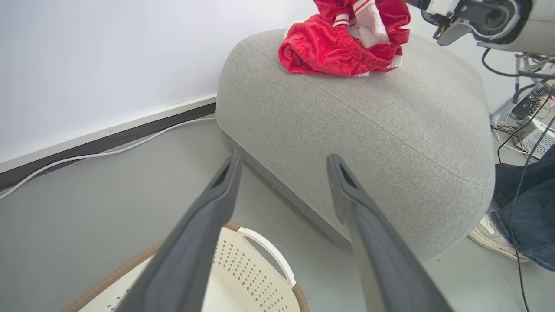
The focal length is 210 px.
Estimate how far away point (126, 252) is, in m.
0.34
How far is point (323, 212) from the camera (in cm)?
38.6
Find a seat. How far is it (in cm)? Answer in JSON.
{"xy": [368, 130], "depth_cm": 30.4}
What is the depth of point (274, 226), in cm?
45.2
